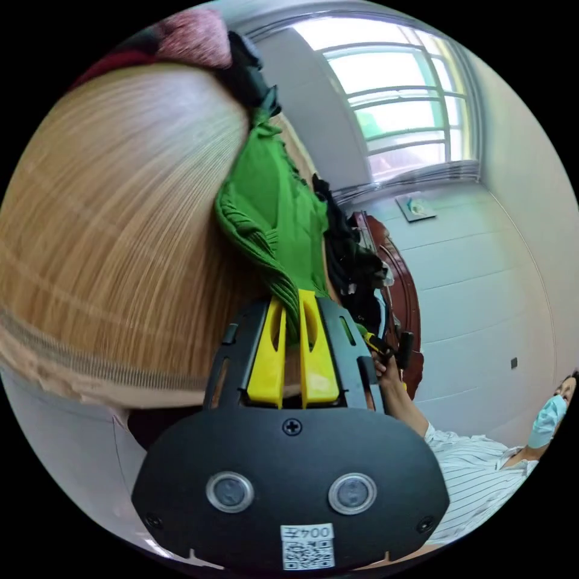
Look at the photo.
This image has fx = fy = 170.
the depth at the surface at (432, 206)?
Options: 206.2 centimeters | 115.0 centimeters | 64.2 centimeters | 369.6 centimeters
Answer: 206.2 centimeters
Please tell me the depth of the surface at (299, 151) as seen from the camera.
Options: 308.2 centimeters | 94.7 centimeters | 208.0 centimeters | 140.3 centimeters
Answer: 94.7 centimeters
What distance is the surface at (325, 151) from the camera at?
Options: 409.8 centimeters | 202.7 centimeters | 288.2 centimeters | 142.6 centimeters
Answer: 202.7 centimeters
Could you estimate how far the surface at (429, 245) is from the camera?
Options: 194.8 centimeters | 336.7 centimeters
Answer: 194.8 centimeters
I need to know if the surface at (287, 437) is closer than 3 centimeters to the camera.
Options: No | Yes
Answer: No
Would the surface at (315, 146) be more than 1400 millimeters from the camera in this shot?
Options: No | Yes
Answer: Yes
